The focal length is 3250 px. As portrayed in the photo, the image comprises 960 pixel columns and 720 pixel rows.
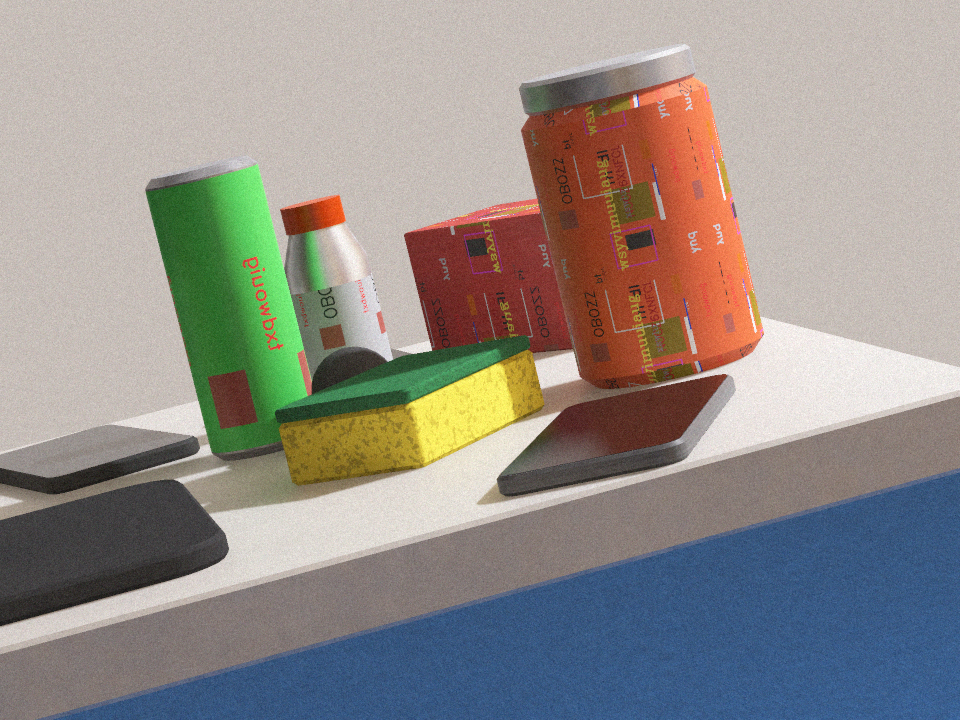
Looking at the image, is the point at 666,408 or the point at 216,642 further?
the point at 666,408

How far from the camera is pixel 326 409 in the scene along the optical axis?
134.9 centimetres

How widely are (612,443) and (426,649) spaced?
393.8 cm

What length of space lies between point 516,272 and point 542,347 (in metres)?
0.039

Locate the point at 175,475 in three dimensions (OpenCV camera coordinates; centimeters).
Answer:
(-14.0, 5.3, 149.3)

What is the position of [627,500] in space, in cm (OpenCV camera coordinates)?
(5.4, 5.1, 118.5)

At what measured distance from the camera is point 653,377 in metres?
1.412

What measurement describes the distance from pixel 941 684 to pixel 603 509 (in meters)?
3.035

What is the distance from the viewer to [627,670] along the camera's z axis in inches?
183.16

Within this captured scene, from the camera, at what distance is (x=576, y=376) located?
1.499 m

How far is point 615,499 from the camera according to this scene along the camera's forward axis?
3.885 feet

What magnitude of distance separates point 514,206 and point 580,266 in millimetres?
265

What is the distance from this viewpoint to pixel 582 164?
4.598ft

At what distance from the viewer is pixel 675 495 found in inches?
46.77

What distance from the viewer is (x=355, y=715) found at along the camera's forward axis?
4.788m

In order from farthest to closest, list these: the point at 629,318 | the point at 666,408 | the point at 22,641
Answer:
the point at 629,318 > the point at 666,408 > the point at 22,641

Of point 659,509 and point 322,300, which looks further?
point 322,300
